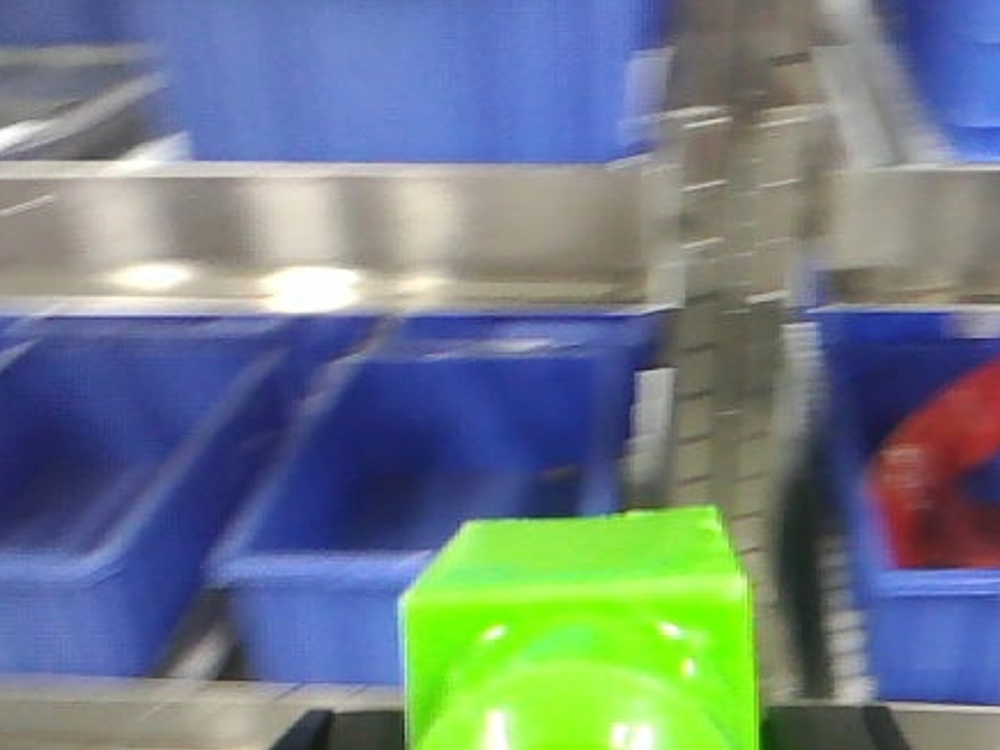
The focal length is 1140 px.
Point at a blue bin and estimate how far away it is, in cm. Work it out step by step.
Position in the image: (417, 442)
Opposite edges: (239, 629), (582, 355)
Size in pixels = √((582 − 239)² + (629 − 355)²) = 439 px
Physical size ≈ 39.0 cm
Depth = focal length × physical size ÷ size in pixels = 1140 × 39.0 ÷ 439 = 101.3 cm
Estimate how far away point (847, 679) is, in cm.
114.7
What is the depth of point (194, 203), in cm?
80.0
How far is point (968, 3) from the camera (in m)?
0.737
